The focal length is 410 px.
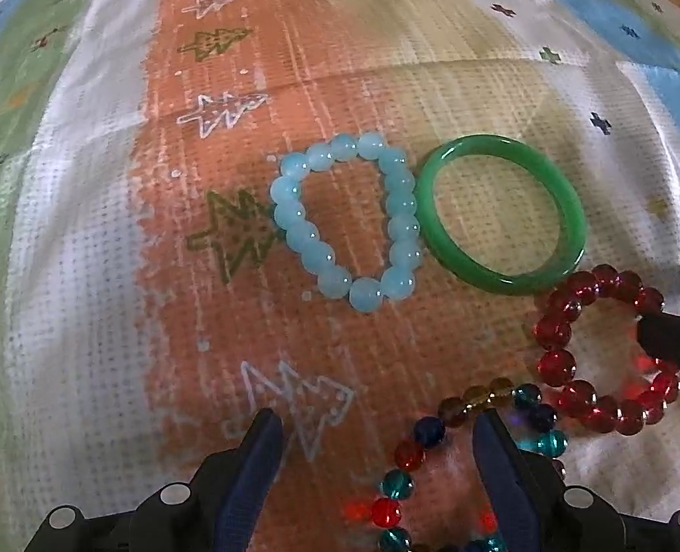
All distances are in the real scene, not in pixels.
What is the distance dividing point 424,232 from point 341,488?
9.2 centimetres

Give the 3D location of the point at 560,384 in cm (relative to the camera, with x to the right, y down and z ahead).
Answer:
(7.4, 3.5, 12.0)

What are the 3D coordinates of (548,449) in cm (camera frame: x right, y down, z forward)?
(6.6, 5.5, 10.9)

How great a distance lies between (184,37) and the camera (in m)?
0.201

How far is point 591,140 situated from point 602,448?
0.149 meters

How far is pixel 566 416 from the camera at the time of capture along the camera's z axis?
11.7 centimetres

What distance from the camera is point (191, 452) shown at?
0.358 ft

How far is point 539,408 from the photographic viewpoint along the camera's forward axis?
0.115 meters

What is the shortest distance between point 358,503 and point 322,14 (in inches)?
9.70

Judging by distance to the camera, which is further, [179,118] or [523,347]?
[179,118]

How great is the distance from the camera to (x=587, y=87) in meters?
0.192

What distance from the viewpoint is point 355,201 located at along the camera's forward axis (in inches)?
5.89

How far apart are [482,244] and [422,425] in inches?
2.77

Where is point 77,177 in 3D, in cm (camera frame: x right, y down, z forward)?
(-12.0, -4.7, 15.4)

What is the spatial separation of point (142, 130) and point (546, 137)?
18.9cm

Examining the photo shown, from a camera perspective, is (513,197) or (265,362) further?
(513,197)

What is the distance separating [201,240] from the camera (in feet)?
0.463

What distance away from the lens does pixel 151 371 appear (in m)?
0.119

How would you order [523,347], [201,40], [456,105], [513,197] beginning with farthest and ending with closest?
[201,40], [456,105], [513,197], [523,347]

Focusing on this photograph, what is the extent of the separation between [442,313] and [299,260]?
2.04 inches

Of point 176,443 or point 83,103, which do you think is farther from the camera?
point 83,103

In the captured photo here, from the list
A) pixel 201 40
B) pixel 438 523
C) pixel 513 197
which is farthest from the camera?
pixel 201 40

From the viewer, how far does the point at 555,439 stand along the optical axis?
110mm
